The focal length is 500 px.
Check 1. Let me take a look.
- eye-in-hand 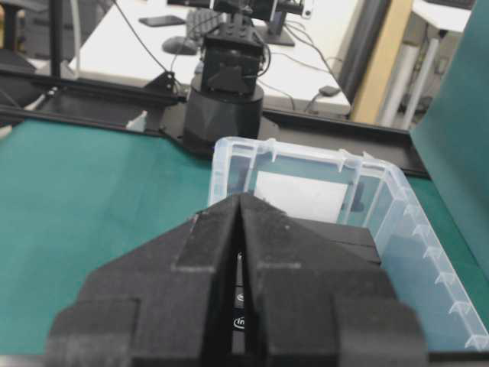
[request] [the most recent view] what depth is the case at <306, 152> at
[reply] 50.6 cm
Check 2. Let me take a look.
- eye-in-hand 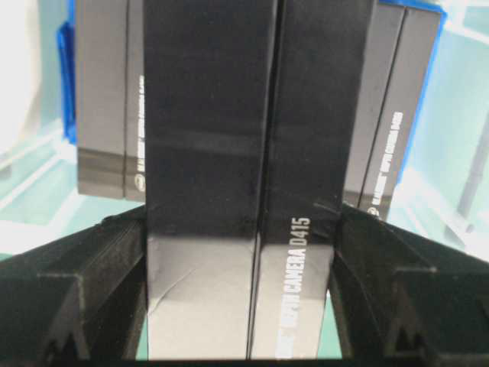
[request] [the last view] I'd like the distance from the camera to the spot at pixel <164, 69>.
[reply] 11.1 cm
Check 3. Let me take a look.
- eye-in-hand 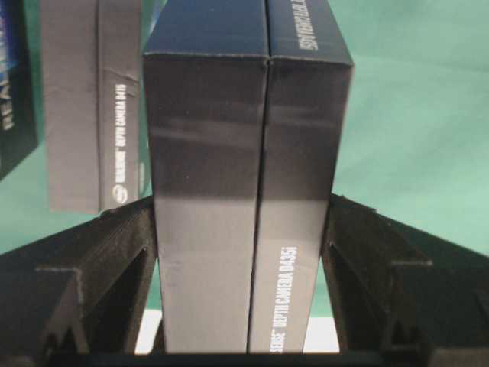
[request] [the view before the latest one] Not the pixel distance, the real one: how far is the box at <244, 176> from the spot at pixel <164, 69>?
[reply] 3.2 cm
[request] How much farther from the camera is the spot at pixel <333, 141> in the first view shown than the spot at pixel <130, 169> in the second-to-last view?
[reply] 54.3 cm
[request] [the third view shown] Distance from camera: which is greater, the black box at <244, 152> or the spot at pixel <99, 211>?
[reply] the spot at pixel <99, 211>
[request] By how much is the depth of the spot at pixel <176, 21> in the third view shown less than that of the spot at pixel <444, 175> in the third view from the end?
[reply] 64.1 cm
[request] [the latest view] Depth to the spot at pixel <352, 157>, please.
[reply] 38.7 cm
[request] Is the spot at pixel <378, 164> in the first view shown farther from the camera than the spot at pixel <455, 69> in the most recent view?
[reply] yes
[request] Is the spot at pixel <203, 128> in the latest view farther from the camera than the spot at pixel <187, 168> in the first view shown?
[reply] no
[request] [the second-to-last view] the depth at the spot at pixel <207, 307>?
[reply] 14.3 cm
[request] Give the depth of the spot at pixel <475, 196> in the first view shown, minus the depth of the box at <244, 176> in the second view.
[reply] 54.1 cm
